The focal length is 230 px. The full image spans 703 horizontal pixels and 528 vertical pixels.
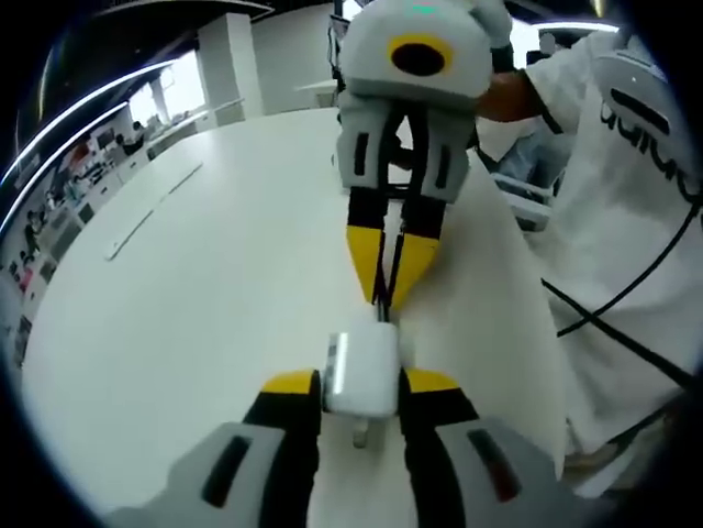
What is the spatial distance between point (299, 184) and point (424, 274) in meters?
0.20

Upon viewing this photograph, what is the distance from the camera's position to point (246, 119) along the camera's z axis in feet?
10.77

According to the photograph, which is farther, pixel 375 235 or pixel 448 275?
pixel 448 275

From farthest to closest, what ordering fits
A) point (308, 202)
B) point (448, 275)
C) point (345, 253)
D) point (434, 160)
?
point (308, 202) → point (345, 253) → point (448, 275) → point (434, 160)

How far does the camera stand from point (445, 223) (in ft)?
0.72

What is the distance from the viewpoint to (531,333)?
134 millimetres

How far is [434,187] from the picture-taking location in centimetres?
12.3

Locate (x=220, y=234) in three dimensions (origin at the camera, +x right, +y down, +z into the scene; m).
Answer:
(-0.154, -0.032, 0.229)

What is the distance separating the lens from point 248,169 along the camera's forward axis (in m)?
0.34

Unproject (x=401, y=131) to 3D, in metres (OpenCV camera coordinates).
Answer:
(0.097, -0.283, 0.434)

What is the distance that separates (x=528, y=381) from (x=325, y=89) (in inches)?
89.20

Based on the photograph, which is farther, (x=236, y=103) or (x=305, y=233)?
(x=236, y=103)

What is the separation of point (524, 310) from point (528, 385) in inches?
2.46

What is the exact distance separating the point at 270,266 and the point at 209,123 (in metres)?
3.27

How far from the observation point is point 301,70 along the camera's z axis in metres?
3.45

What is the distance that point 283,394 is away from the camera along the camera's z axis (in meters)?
0.08

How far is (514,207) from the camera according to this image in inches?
15.95

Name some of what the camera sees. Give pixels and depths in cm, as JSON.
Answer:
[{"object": "white charger adapter", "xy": [361, 372], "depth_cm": 9.1}, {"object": "white bench", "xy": [198, 287], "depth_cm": 18.0}]
